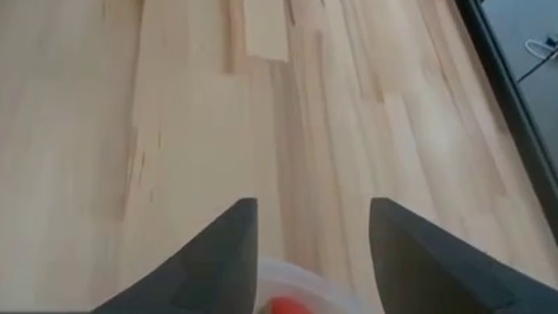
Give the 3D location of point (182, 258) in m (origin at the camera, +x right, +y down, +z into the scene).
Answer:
(-0.016, 0.016, 0.074)

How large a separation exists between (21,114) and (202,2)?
0.195 metres

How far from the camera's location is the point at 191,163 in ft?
1.098

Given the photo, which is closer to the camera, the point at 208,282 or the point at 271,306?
the point at 208,282

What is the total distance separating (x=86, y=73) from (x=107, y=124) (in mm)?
47

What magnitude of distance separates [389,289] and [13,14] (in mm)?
364

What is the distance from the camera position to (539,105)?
2.062 m

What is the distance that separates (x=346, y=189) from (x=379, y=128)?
81mm

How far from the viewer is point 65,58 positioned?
0.340 m

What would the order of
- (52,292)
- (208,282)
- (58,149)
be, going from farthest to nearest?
(58,149)
(52,292)
(208,282)

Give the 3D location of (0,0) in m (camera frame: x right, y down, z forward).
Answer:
(-0.217, -0.122, 0.345)

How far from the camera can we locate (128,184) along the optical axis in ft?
1.017

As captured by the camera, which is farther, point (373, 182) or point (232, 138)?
point (373, 182)

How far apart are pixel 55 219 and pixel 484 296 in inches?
10.87

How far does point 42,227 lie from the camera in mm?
277

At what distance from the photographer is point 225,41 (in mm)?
407

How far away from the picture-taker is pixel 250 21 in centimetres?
43.1

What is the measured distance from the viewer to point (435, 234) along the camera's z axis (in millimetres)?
85

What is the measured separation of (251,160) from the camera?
0.355 m

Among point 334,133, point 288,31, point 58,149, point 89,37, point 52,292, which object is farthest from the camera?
point 288,31

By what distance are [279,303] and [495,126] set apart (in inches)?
13.28

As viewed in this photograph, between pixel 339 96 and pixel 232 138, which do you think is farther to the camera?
pixel 339 96

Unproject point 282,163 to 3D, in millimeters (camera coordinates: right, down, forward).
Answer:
(3, 5, 364)
